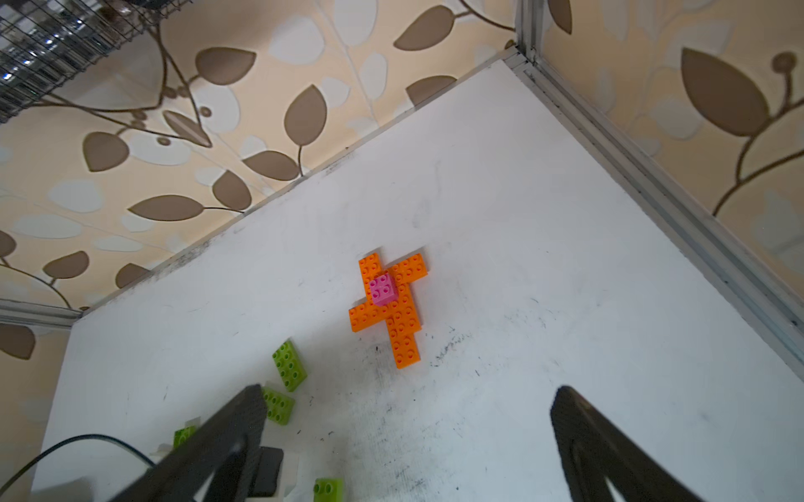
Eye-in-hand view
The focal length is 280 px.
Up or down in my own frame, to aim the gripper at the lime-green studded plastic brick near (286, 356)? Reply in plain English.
You'd move down.
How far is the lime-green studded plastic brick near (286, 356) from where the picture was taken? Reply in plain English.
Depth: 439 mm.
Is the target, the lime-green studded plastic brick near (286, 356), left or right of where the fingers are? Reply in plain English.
Easy: left.
